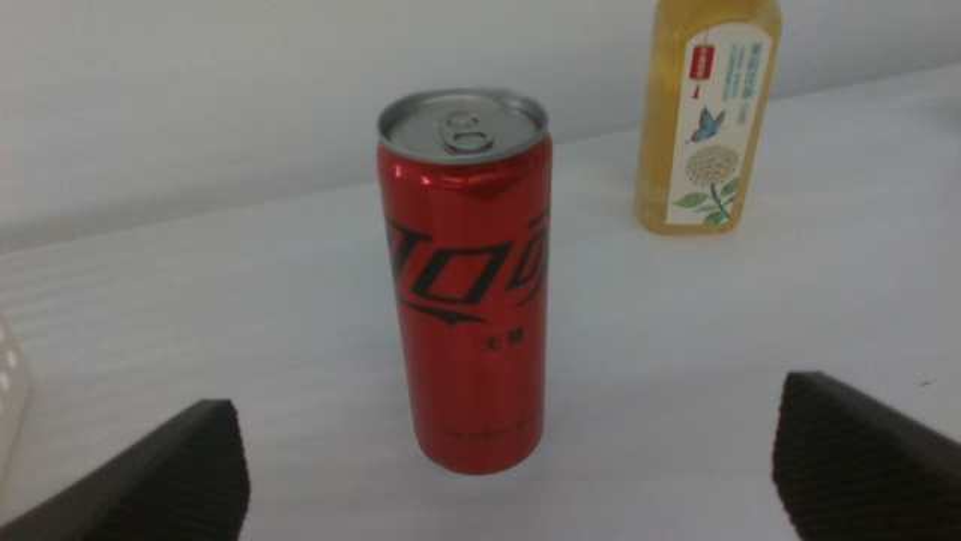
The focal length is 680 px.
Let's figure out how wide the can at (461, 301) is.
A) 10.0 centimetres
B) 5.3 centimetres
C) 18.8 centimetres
B
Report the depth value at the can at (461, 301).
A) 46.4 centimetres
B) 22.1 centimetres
B
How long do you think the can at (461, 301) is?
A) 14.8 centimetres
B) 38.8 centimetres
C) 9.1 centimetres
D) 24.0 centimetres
A
